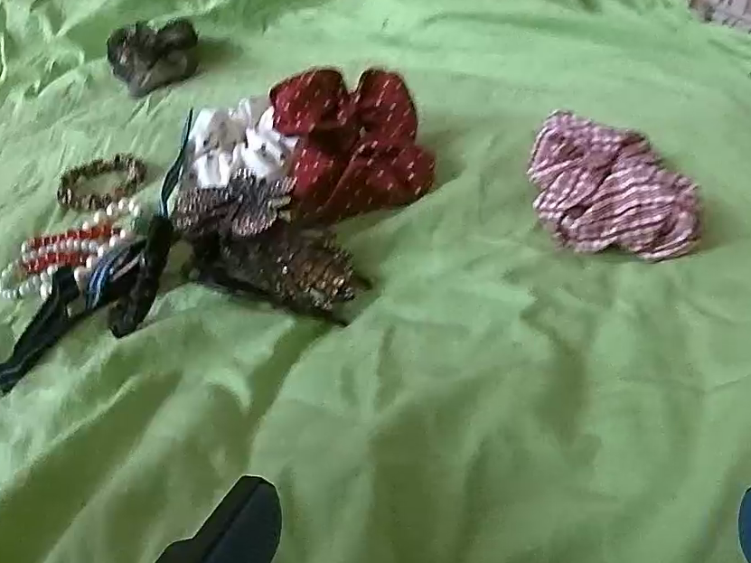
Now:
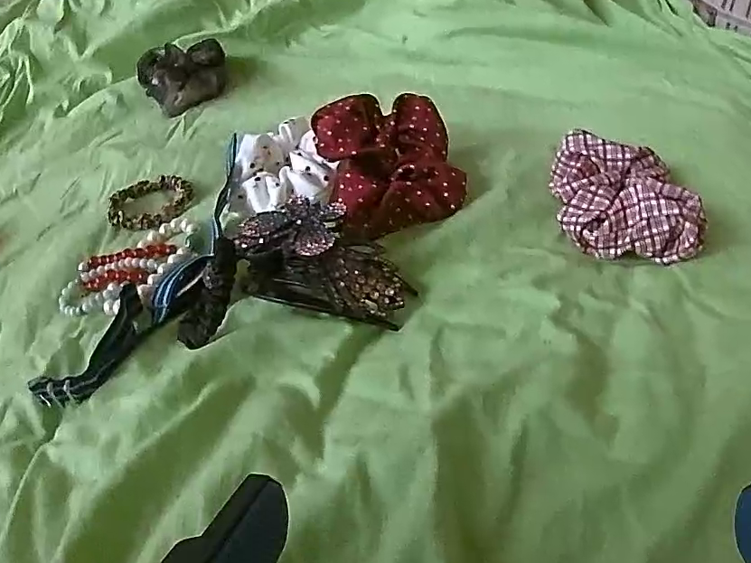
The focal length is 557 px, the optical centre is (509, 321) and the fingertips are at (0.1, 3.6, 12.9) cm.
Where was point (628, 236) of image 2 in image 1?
[614, 226]
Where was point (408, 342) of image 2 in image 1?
[356, 340]
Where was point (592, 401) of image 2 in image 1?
[566, 415]
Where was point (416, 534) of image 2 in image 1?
out of view
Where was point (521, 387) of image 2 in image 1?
[483, 395]
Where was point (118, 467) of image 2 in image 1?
[25, 467]
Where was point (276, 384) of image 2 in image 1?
[204, 382]
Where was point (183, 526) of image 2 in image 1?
[85, 537]
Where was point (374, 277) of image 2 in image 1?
[322, 265]
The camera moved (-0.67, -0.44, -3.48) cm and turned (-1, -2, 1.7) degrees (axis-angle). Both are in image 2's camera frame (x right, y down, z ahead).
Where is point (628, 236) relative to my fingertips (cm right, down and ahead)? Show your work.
In image 1: (614, 226)
Lens distortion: small
Without the rotation = (614, 226) rotated by (1, 2, -1.7) degrees = (632, 212)
Shift in y = 212 - 236 = -24 px
Pixels from centre = 212 - 321 = -109 px
Depth = (focal length * move down - pixels from centre * move ahead) / shift = (557 * (-0.44) - (-109) * (-3.48)) / (-24) = (-245.08 - 379.32) / (-24) = -624.4 / (-24) = 26.0 cm
Right of the camera = (x - centre x) * depth / focal length = (628 - 509) * 26.0 / 557 = 5.6 cm
Down from the camera = (y - centre y) * depth / focal length = (236 - 321) * 26.0 / 557 = -4.0 cm
From the fingertips = (right, down, depth) - fingertips = (5.6, -4.0, 26.0) - (0.1, 3.6, 12.9) = (5.5, -7.6, 13.1) cm
Between the fingers? no
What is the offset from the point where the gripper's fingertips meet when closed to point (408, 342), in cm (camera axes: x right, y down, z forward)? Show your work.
In image 1: (356, 340)
Lens distortion: too large to triangulate
Estimated depth ≈ 24.4 cm
Right of the camera = (x - centre x) * depth / focal length = (408 - 509) * 24.4 / 557 = -4.4 cm
Down from the camera = (y - centre y) * depth / focal length = (342 - 321) * 24.4 / 557 = 0.9 cm
From the fingertips = (right, down, depth) - fingertips = (-4.4, 0.9, 24.4) - (0.1, 3.6, 12.9) = (-4.5, -2.7, 11.5) cm
Between the fingers? no
